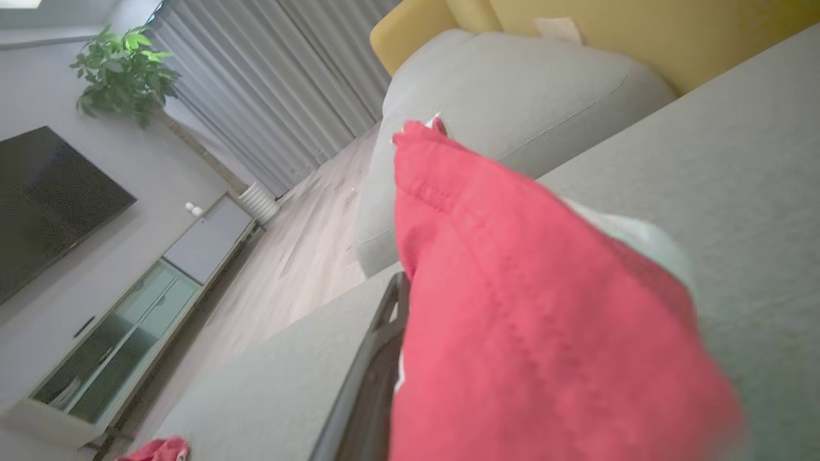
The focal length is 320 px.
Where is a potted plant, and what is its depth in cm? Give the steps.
Location: (123, 69)
Endpoints: (88, 114), (150, 48)
Span in pixels = √((150 − 88)² + (114 − 48)²) = 91 px
True span ≈ 74.5 cm
Depth = focal length × true span / span in pixels = 320 × 74.5 / 91 = 262.0 cm
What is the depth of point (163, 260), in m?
2.051
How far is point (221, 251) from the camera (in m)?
2.460
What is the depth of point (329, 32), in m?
2.993
